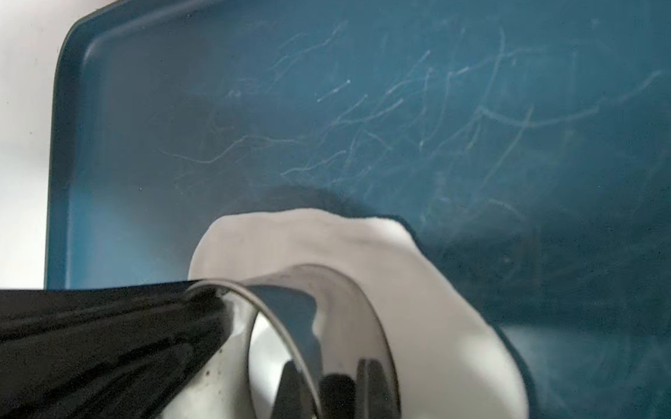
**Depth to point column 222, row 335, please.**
Looks like 139 mm.

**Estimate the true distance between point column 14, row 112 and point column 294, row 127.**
Looks like 309 mm.

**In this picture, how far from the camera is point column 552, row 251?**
It's about 87 mm away.

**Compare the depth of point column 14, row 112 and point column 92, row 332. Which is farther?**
Point column 14, row 112, it's more distant.

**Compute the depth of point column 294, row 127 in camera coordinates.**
131 mm from the camera.

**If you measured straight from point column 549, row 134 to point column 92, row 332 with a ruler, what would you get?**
My estimate is 118 mm.

